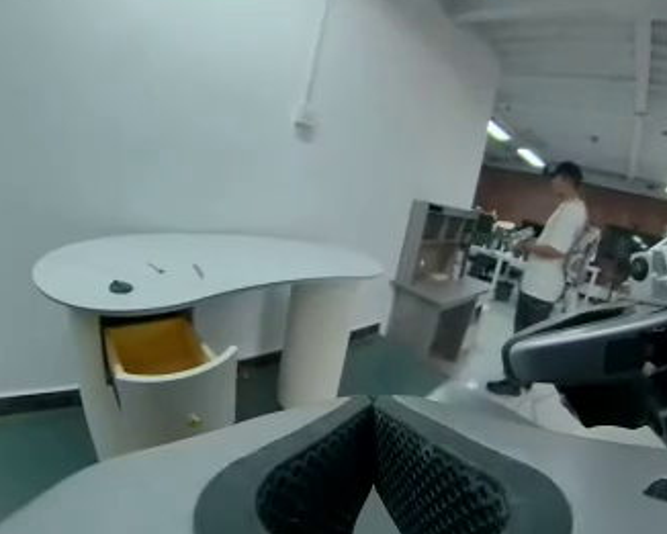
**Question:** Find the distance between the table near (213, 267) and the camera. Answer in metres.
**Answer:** 0.96 meters

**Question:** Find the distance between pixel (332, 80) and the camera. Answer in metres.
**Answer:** 1.42 meters

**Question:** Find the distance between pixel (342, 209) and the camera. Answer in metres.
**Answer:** 1.75 meters

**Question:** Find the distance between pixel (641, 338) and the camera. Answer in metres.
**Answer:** 0.12 meters

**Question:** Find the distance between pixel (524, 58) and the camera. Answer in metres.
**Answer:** 2.22 meters

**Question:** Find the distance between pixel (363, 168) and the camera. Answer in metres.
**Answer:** 1.75 meters

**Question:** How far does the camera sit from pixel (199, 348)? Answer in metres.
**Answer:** 0.79 meters

